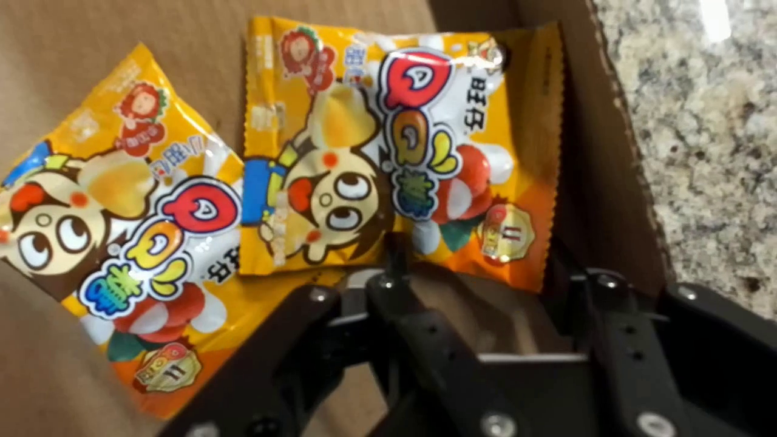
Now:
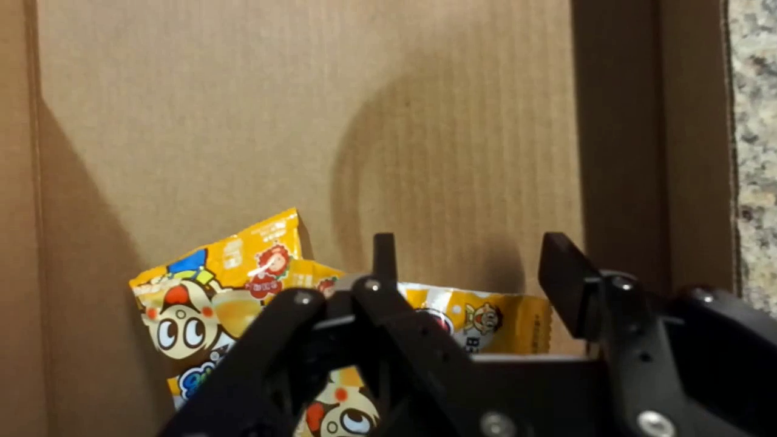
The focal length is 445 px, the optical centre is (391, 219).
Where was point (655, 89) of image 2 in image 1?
out of view
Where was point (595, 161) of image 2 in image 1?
out of view
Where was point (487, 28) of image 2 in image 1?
out of view
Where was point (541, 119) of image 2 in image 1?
out of view
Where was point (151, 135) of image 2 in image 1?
out of view
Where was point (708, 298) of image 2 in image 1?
on the gripper
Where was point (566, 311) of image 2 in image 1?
on the gripper
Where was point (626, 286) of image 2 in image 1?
on the gripper
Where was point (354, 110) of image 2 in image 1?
out of view
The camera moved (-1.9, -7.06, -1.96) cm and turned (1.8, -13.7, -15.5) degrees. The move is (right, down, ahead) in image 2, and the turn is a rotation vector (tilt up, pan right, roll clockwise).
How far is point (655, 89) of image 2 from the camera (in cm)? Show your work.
In image 1: out of view, so can't triangulate
Estimated depth ≈ 17.4 cm
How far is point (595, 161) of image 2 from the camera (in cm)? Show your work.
In image 1: out of view, so can't triangulate
Estimated depth ≈ 17.9 cm
